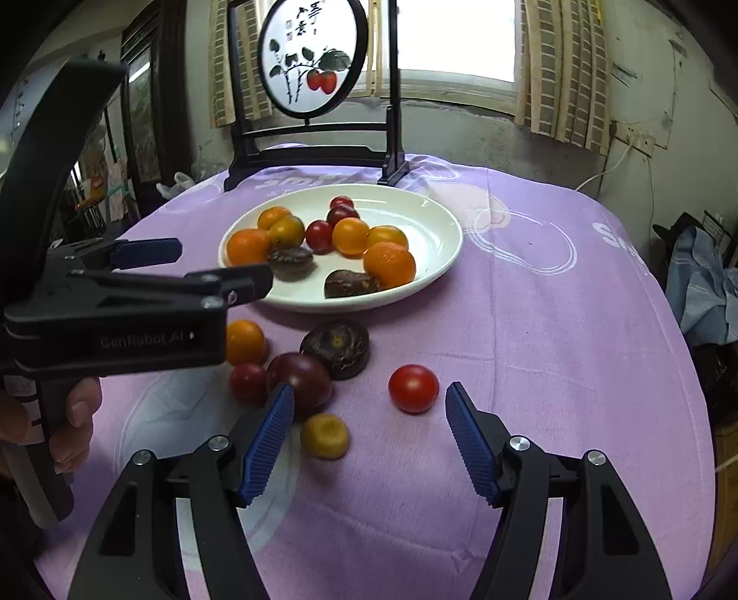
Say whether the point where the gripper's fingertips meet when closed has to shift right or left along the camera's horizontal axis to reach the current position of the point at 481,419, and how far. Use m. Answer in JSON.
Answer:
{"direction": "right", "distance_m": 0.038}

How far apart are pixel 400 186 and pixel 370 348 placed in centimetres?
33.3

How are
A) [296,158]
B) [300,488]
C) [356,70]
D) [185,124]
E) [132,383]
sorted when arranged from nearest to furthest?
[300,488] < [132,383] < [356,70] < [296,158] < [185,124]

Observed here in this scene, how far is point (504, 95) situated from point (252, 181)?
0.89m

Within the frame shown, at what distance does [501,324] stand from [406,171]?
396 millimetres

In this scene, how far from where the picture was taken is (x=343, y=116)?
3.122ft

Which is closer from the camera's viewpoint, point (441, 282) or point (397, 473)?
point (397, 473)

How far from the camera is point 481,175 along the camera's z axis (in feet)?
1.50

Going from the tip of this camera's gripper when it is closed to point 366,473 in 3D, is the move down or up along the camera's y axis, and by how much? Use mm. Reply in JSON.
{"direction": "down", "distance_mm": 55}

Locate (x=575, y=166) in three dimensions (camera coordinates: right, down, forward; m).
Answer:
(0.755, -0.545, 0.736)

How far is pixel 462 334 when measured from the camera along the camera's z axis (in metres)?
0.22

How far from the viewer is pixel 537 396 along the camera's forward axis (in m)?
0.17

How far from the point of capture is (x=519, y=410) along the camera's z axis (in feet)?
0.54

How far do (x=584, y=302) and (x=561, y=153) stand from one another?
90.3cm

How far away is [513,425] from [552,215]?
1.162 feet

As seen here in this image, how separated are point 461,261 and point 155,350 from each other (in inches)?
10.90

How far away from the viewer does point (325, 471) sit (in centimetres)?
14.6

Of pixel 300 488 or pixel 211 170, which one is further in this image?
pixel 211 170

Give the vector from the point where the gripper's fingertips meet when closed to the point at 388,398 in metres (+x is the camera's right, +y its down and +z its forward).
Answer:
(0.011, 0.019, 0.053)

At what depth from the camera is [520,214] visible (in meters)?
0.35

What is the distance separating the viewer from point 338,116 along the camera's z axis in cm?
95.5

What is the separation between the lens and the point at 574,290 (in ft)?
0.79

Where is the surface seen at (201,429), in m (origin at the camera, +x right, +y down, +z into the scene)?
(-0.118, 0.080, 0.160)

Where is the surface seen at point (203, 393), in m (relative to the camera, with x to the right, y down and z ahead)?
(-0.126, 0.060, 0.181)

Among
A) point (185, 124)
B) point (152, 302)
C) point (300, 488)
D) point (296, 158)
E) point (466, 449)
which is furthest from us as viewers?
point (185, 124)

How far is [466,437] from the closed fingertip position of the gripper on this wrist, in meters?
0.05
